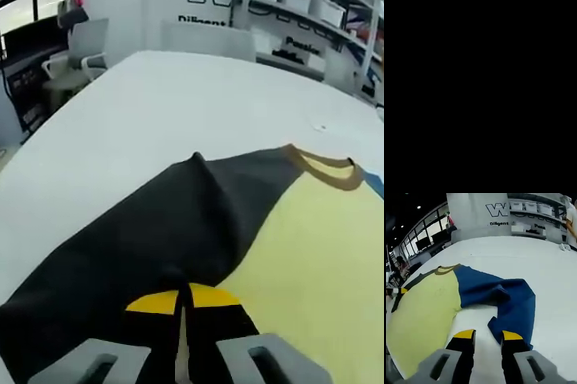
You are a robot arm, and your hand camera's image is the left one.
**The surface at x=140, y=69: more than 0.2 m from the lens or not? (yes/no)**
yes

**The surface at x=256, y=177 is how far from the camera? I need it in meters. Just the number.**
0.202

**What margin of depth does the broad white tabletop near x=177, y=103 have over the surface at x=233, y=197? I need it in meters. Just the number.**
0.146

**In terms of distance to the camera, which is greater: the surface at x=151, y=280 or the surface at x=98, y=18?**
surface at x=98, y=18

